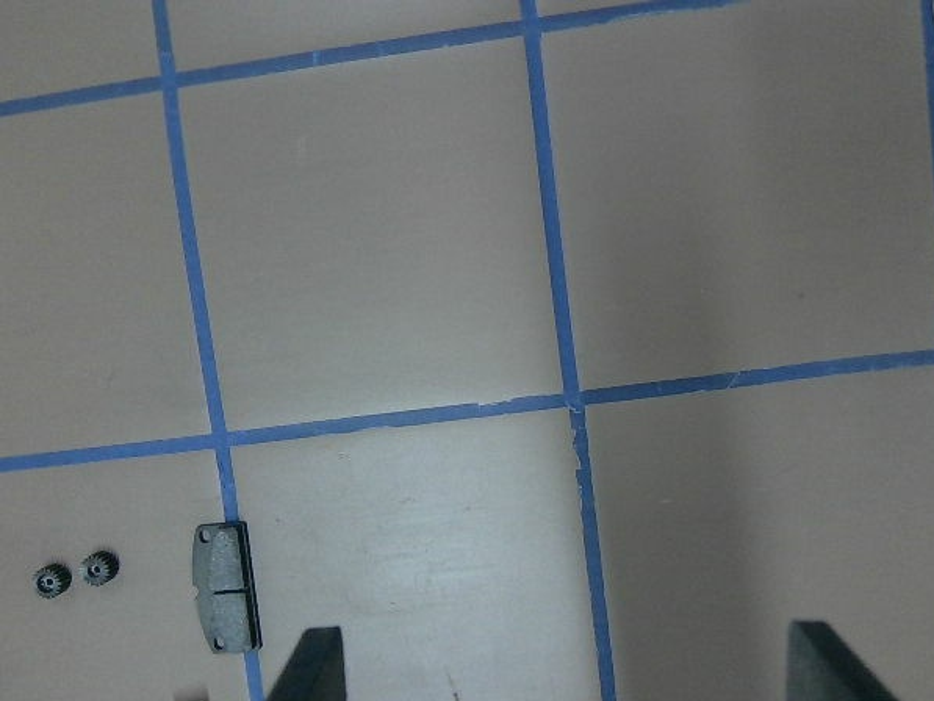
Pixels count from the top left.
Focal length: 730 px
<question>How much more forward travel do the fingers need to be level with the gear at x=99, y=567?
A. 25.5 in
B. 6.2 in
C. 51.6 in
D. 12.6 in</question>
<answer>D</answer>
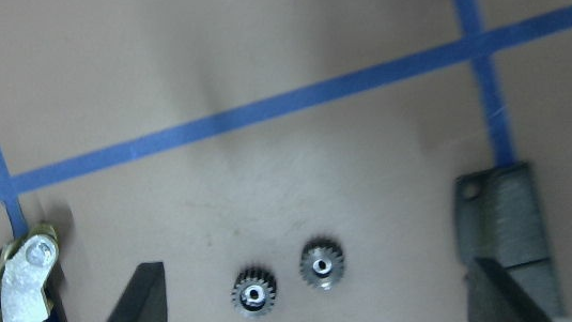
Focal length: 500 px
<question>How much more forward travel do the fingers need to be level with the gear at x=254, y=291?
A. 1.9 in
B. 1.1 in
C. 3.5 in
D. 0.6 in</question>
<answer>C</answer>
